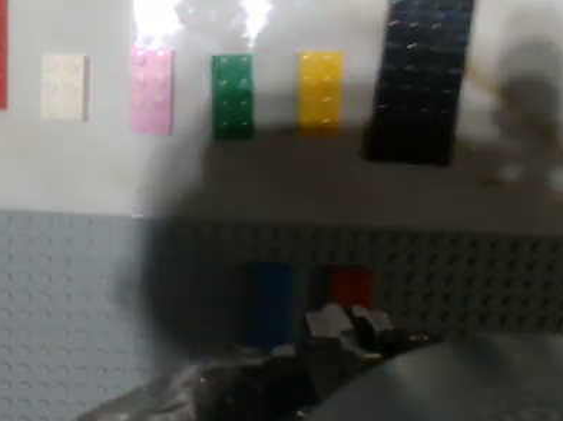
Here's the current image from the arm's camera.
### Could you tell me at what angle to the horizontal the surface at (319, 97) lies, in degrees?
1

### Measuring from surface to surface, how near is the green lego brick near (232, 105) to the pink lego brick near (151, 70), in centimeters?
1.9

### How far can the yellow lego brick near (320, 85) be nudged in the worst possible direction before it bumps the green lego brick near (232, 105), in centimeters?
2.1

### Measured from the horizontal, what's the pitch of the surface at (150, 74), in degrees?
6

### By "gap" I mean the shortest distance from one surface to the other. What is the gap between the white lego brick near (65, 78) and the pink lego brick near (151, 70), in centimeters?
1.8

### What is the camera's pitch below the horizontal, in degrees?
77

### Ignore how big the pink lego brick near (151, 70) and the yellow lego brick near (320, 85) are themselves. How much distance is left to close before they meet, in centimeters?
5.7

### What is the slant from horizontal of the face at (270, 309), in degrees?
6

